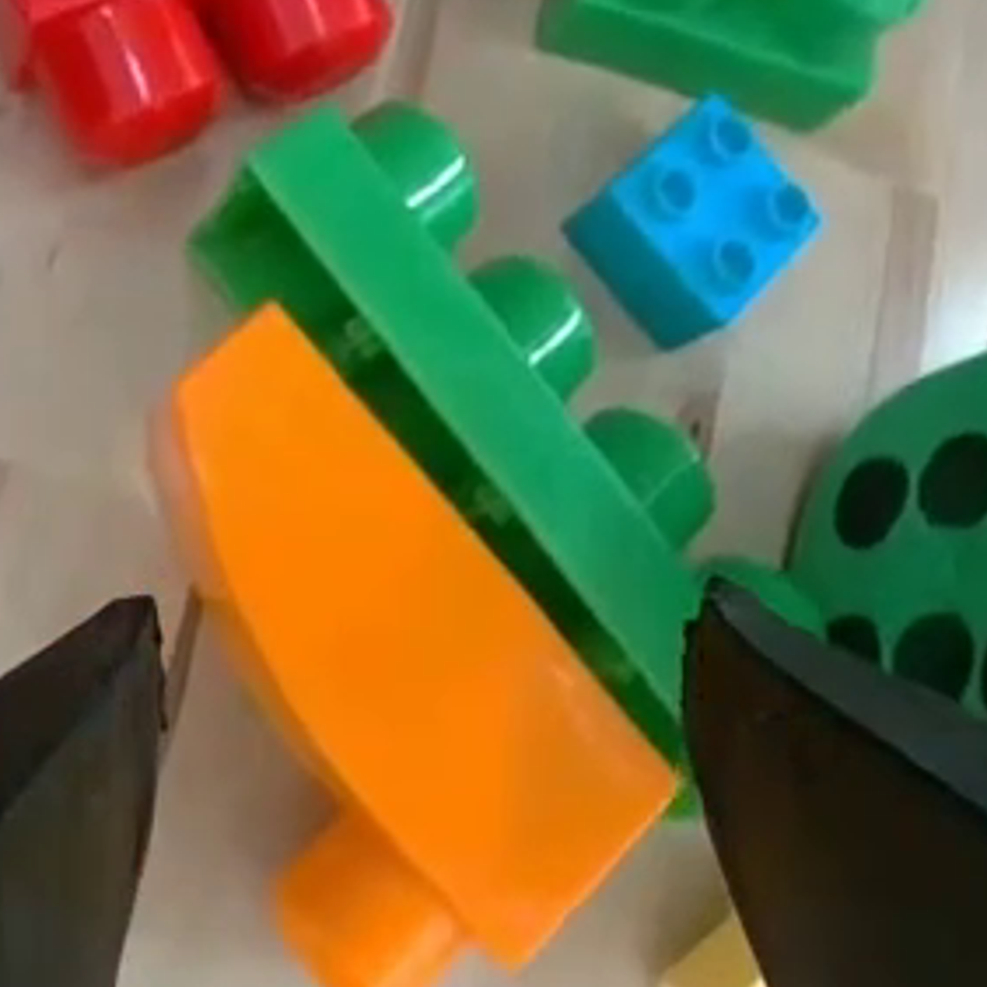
> To make the small blue brick at pixel (691, 211) bump the orange brick at pixel (411, 666) by a sideways shove, should the shove go rightward or leftward, as the camera sees it?
A: rightward
B: leftward
B
> If something were placed exactly halfway between the small blue brick at pixel (691, 211) and the long green brick at pixel (498, 369), would it appear to the left of the small blue brick at pixel (691, 211)?
A: yes
B: no
A
